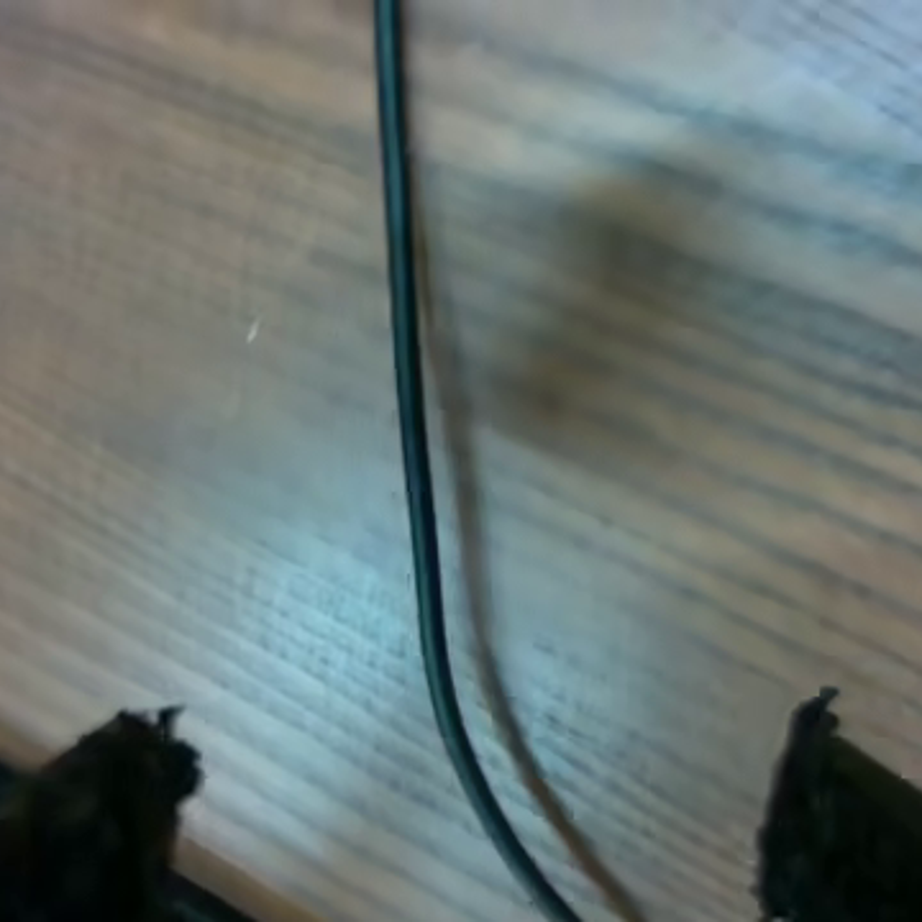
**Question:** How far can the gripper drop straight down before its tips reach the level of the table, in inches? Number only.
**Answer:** 2.5

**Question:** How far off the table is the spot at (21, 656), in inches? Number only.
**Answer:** 0.0

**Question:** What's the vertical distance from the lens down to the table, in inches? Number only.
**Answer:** 5.7

